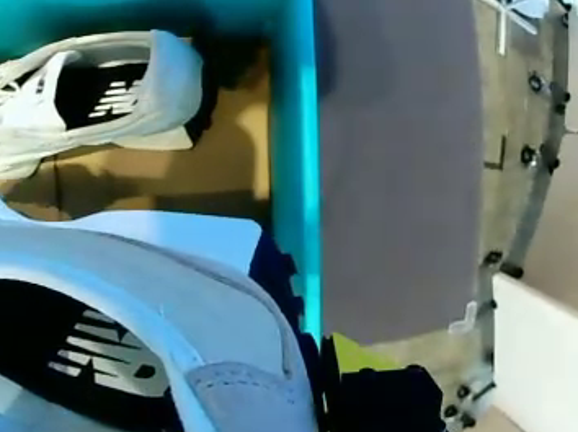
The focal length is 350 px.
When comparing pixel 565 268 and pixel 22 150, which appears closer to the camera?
pixel 22 150

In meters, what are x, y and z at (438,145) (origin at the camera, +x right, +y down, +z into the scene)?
(0.157, -0.074, 0.336)

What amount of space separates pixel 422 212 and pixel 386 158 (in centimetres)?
7.2

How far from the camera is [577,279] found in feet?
2.984

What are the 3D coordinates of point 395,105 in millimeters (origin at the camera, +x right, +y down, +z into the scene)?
(106, -110, 320)

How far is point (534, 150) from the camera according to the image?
1185mm

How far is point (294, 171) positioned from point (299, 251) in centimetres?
4.6

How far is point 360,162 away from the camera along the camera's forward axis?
0.325 m

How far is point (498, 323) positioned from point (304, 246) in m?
1.422

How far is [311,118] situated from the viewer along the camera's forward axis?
0.559 ft

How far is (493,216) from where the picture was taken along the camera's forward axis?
124.9 centimetres

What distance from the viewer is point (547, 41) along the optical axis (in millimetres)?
1141

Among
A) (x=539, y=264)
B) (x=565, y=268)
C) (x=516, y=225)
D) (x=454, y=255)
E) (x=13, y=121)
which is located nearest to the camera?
(x=13, y=121)

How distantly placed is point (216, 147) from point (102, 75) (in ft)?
0.392

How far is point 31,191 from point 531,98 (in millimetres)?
1669

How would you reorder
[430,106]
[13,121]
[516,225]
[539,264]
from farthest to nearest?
[516,225] > [539,264] > [430,106] > [13,121]

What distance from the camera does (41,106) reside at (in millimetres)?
169

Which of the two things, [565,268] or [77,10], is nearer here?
[77,10]

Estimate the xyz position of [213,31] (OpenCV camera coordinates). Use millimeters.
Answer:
(-67, -158, 262)

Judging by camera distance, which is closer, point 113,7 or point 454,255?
point 113,7

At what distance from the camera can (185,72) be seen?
186mm

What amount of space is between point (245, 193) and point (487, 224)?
1.272m

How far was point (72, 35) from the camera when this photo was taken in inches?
8.80
